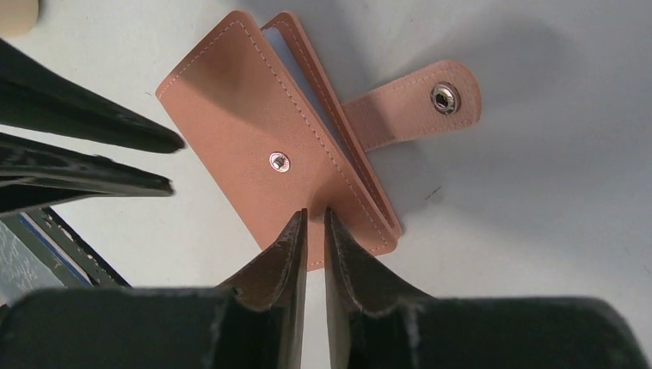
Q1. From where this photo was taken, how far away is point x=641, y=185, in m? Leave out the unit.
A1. 0.111

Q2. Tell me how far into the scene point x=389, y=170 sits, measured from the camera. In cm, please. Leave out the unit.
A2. 15.2

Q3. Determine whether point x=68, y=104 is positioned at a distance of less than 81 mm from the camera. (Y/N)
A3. N

